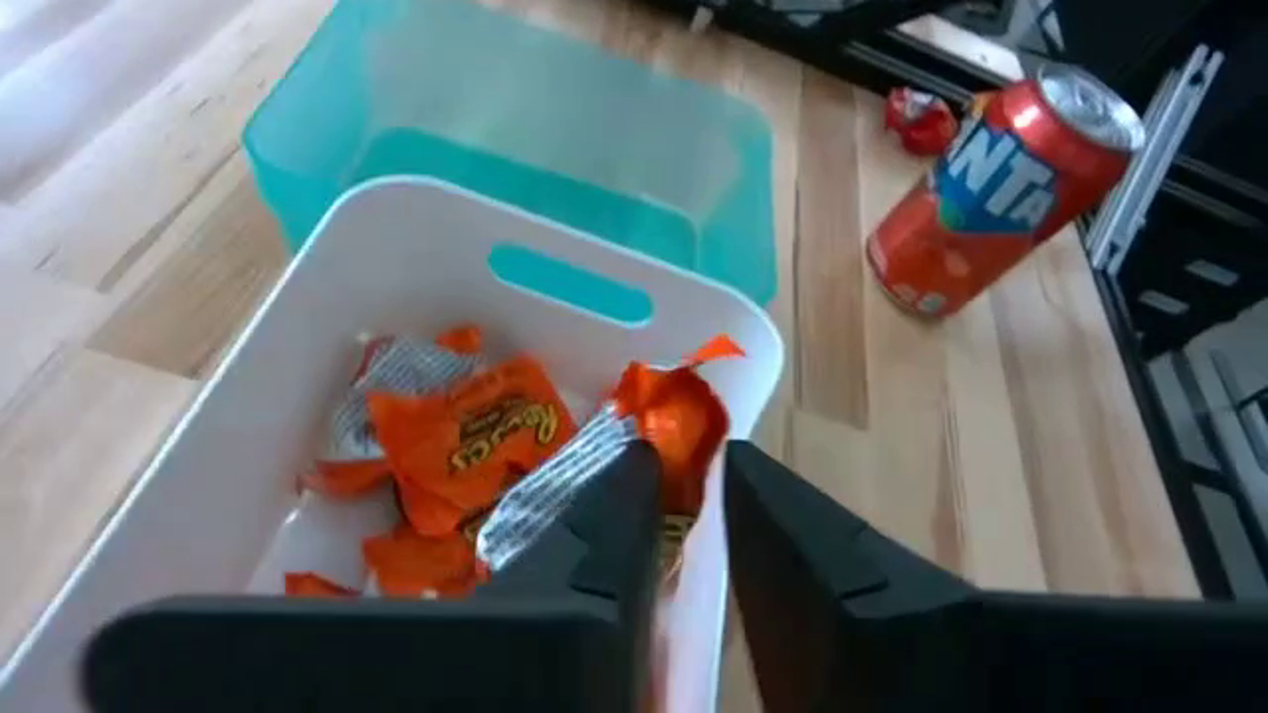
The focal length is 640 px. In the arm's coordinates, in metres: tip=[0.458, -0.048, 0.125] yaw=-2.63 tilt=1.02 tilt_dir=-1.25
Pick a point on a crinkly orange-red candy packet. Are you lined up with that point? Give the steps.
Crinkly orange-red candy packet: pixel (670, 399)
Where the gripper would land if it went straight down: (697, 474)
Error right in the image ≈ -0.007 m
Error up in the image ≈ 0.011 m
Image right, in the arm's axes = (cos(yaw), sin(yaw)) = (cos(-2.63), sin(-2.63)) = (-0.872, -0.490)
Image up, in the arm's axes = (-sin(yaw), cos(yaw)) = (0.490, -0.872)
Move = error right × image right + error up × image up = -0.007 × (-0.872, -0.490) + 0.011 × (0.490, -0.872) = (0.011, -0.006) m
New position = tip + move = (0.458, -0.048) + (0.011, -0.006) = (0.469, -0.054) m
Length of the move = √(0.011² + (-0.006)²) = 0.013 m
Lined up (within 0.02 m)? 0.013 < 0.02, so yes
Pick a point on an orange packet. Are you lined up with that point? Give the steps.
Orange packet: pixel (468, 436)
Where the gripper would land if it went straight down: (697, 474)
Error right in the image ≈ -0.038 m
Error up in the image ≈ 0.055 m
Image right, in the arm's axes = (cos(yaw), sin(yaw)) = (cos(-2.63), sin(-2.63)) = (-0.872, -0.490)
Image up, in the arm's axes = (-sin(yaw), cos(yaw)) = (0.490, -0.872)
Move = error right × image right + error up × image up = -0.038 × (-0.872, -0.490) + 0.055 × (0.490, -0.872) = (0.060, -0.029) m
New position = tip + move = (0.458, -0.048) + (0.060, -0.029) = (0.518, -0.077) m
Length of the move = √(0.060² + (-0.029)²) = 0.067 m
Lined up (within 0.02 m)? 0.067 ≥ 0.02, so no
